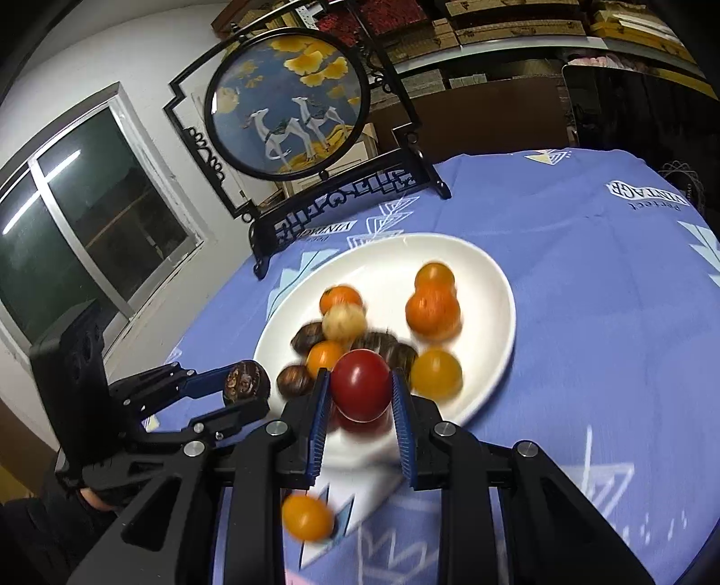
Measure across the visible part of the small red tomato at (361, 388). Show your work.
True span ~ 3.1 cm
Opposite edges: (361, 349), (361, 422)
Span in pixels = 422 - 349 = 73 px
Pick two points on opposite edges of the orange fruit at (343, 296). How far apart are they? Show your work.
True span ~ 4.1 cm
Opposite edges: (319, 302), (358, 293)
Span in pixels = sqrt((358 - 319)**2 + (302 - 293)**2) = 40 px
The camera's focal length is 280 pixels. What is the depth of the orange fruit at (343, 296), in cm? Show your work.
Depth = focal length * true span / span in pixels = 280 * 4.1 / 40 = 28.7 cm
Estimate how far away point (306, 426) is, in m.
0.081
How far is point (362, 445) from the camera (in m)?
0.187
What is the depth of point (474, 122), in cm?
85.5
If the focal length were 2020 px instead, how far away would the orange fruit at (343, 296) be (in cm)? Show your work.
Depth = focal length * true span / span in pixels = 2020 * 4.1 / 40 = 207.1 cm
